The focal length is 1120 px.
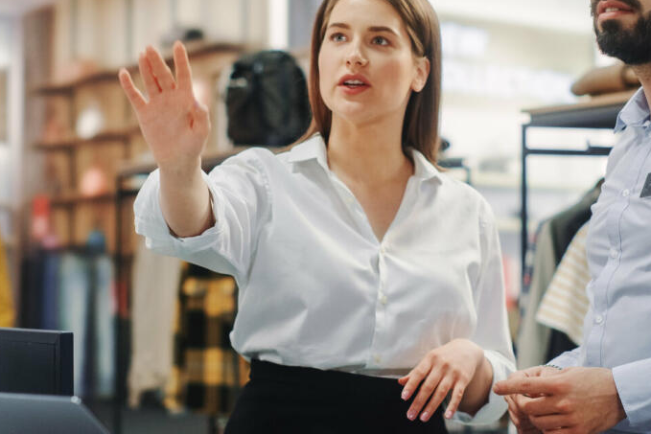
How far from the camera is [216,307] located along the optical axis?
4.77 metres

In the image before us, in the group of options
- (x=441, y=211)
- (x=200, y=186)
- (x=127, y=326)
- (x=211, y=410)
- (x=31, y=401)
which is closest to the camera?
(x=31, y=401)

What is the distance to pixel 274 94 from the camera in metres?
4.15

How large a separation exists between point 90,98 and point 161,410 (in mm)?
3045

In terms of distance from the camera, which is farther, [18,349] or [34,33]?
[34,33]

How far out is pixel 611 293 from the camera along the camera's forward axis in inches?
66.7

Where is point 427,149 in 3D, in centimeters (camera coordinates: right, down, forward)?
(20, -13, 215)

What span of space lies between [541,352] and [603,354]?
6.15 ft

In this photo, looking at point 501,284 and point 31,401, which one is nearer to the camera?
point 31,401

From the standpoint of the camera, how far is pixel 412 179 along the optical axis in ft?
6.71

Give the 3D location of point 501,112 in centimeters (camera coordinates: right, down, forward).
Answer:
(139, -82, 875)

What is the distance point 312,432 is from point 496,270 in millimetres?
482

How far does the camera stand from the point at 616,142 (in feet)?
6.60

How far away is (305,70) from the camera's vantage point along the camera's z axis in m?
4.75

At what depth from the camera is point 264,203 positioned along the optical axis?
194 centimetres

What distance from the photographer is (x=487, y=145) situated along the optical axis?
337 inches

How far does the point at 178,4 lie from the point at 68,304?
9.08 feet

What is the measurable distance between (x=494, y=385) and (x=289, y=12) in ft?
21.3

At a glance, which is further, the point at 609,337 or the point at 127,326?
the point at 127,326

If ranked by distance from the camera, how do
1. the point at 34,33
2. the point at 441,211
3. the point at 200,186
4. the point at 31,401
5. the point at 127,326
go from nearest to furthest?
the point at 31,401, the point at 200,186, the point at 441,211, the point at 127,326, the point at 34,33

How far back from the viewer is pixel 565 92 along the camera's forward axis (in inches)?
357

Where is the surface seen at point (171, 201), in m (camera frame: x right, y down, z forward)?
(-0.22, -0.02, 1.64)

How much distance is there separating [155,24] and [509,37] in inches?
118
